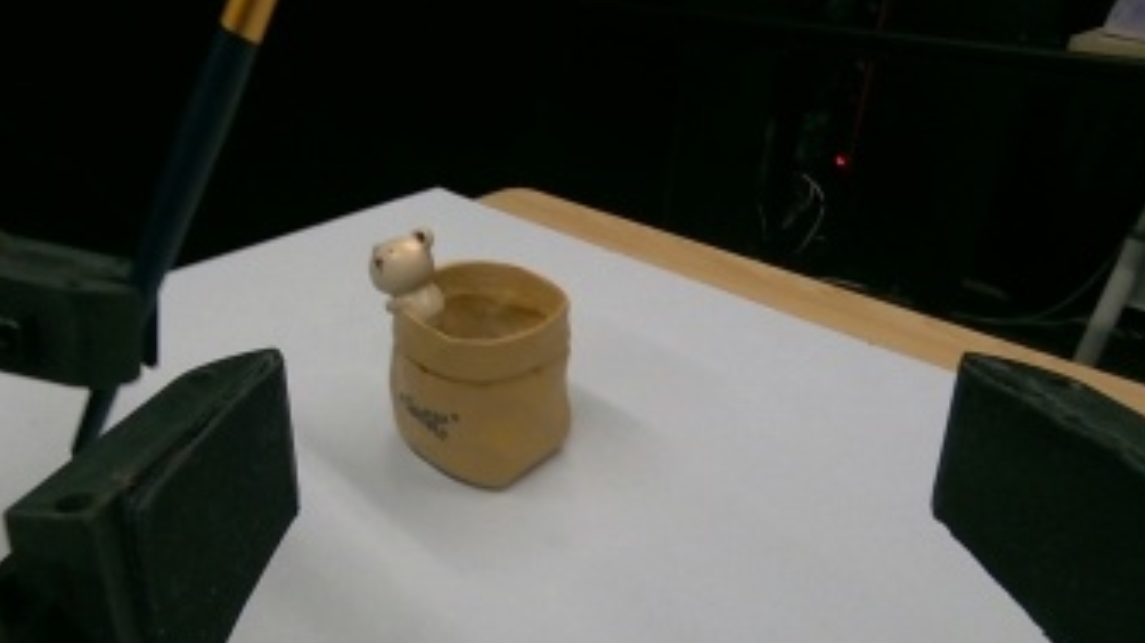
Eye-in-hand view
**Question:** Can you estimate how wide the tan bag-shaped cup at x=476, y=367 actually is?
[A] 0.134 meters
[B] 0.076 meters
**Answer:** B

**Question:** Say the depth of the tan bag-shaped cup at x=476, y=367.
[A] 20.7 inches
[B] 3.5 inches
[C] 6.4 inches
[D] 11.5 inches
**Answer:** D

